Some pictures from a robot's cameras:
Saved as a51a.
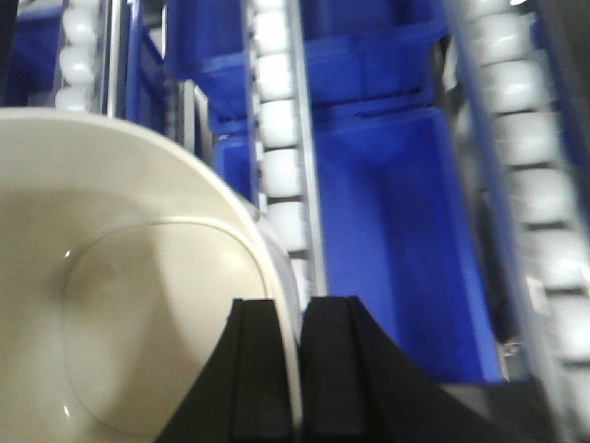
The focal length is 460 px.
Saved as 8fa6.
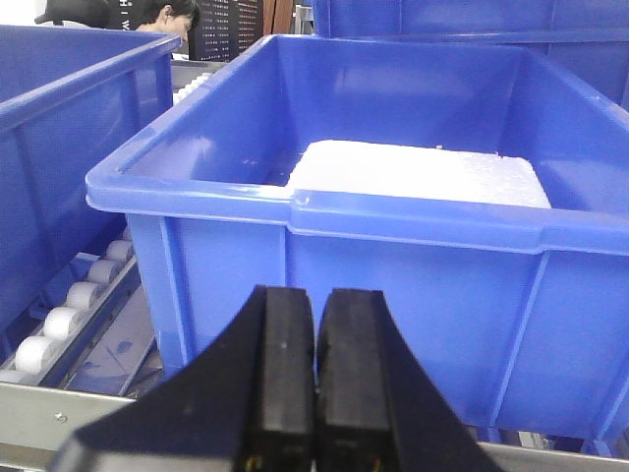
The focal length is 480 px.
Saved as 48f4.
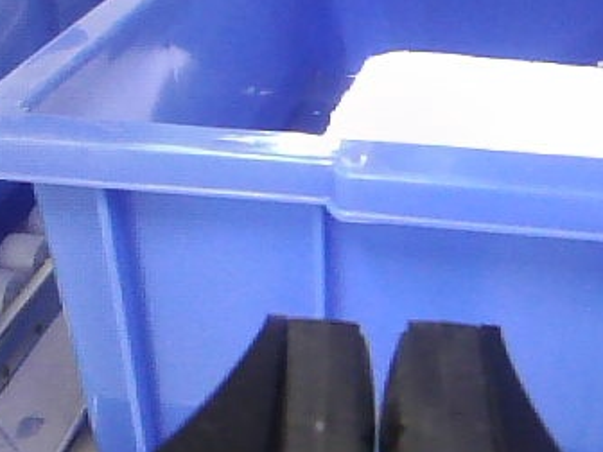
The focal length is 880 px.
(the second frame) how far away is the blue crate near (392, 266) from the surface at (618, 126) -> roughly 21.9 centimeters
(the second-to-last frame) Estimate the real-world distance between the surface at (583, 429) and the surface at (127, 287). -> Approximately 39.2 centimeters.
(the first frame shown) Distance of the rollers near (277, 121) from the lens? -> Depth: 29.1 centimeters.
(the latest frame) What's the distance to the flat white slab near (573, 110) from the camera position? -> 48.5 centimeters, roughly.
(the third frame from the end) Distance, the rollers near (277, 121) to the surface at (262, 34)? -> Around 6.8 centimeters, point to point.
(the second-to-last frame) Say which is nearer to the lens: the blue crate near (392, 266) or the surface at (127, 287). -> The blue crate near (392, 266), I think.
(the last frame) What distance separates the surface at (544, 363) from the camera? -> Maybe 28.4 centimeters.
